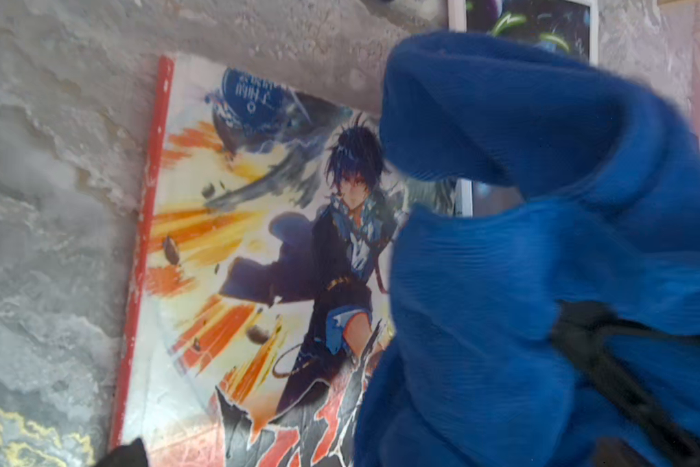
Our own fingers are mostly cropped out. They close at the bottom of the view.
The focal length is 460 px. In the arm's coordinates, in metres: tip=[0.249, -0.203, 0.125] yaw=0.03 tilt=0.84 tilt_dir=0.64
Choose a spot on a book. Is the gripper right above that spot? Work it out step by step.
Book: pixel (259, 330)
Spot straight below the gripper: (187, 344)
Gap right in the picture ≈ 0.029 m
Gap up in the picture ≈ -0.001 m
Picture right, in the arm's axes = (cos(yaw), sin(yaw)) = (cos(0.03), sin(0.03)) = (1.000, 0.030)
Picture up, in the arm's axes = (-sin(yaw), cos(yaw)) = (-0.030, 1.000)
Move = gap right × picture right + gap up × picture up = 0.029 × (1.000, 0.030) + (-0.001) × (-0.030, 1.000) = (0.029, 0.000) m
Target = tip + move = (0.249, -0.203) + (0.029, 0.000) = (0.278, -0.203) m
Distance to move = √(0.029² + 0.000²) = 0.029 m
Lined up (within 0.02 m)? 0.029 ≥ 0.02, so no
